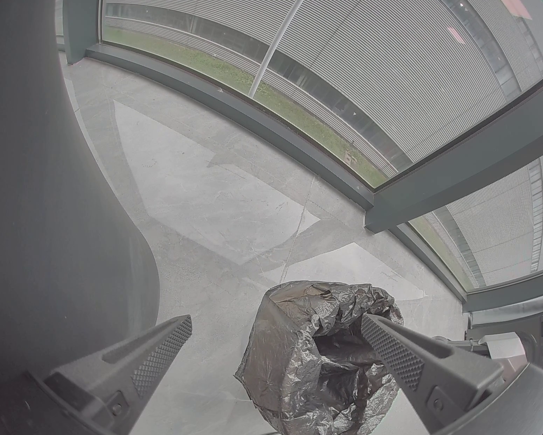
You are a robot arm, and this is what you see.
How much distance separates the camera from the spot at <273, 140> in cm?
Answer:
58.9
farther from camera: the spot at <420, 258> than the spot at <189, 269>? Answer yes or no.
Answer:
yes
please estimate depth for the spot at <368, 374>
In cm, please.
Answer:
20.8
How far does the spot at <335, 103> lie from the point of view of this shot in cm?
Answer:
48.9
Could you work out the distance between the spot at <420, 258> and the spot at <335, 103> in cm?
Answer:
90.9
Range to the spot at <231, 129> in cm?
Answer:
54.0
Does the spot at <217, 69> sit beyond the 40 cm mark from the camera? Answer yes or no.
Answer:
yes
